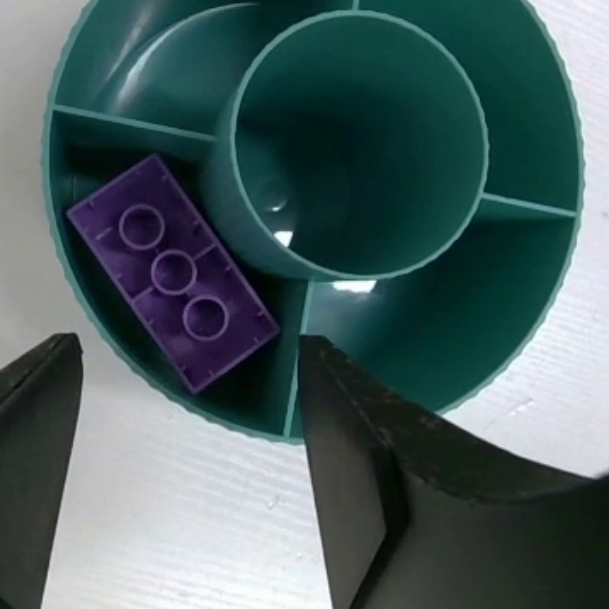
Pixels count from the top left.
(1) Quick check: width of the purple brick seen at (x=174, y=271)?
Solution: ~0.031 m
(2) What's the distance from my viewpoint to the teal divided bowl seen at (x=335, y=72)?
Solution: ~0.181 m
